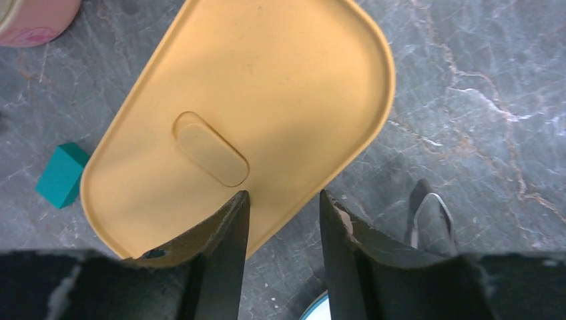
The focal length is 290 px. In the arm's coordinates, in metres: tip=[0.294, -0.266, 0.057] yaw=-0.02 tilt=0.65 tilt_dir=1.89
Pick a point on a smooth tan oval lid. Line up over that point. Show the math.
Smooth tan oval lid: at (256, 107)
Going straight down, the gripper lands at: (283, 196)
Offset right in the picture ≈ -0.012 m
Offset up in the picture ≈ 0.046 m
Picture right, in the arm's axes = (cos(yaw), sin(yaw)) = (cos(-0.02), sin(-0.02)) = (1.000, -0.020)
Picture up, in the arm's axes = (-sin(yaw), cos(yaw)) = (0.020, 1.000)
Move = offset right × picture right + offset up × picture up = -0.012 × (1.000, -0.020) + 0.046 × (0.020, 1.000) = (-0.011, 0.046) m
New position = tip + move = (0.294, -0.266) + (-0.011, 0.046) = (0.283, -0.220) m
Distance to move = √((-0.011)² + 0.046²) = 0.047 m
Lined up to begin with (within 0.02 m)? 0.047 ≥ 0.02, so no
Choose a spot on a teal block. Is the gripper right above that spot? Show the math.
Teal block: at (59, 179)
Going straight down, the gripper lands at: (283, 196)
Offset right in the picture ≈ -0.182 m
Offset up in the picture ≈ -0.013 m (measured in the arm's xy plane; from this camera angle, the point appears above the landing spot)
Picture right, in the arm's axes = (cos(yaw), sin(yaw)) = (cos(-0.02), sin(-0.02)) = (1.000, -0.020)
Picture up, in the arm's axes = (-sin(yaw), cos(yaw)) = (0.020, 1.000)
Move = offset right × picture right + offset up × picture up = -0.182 × (1.000, -0.020) + (-0.013) × (0.020, 1.000) = (-0.182, -0.009) m
New position = tip + move = (0.294, -0.266) + (-0.182, -0.009) = (0.112, -0.275) m
Distance to move = √((-0.182)² + (-0.009)²) = 0.182 m
Lined up (within 0.02 m)? 0.182 ≥ 0.02, so no
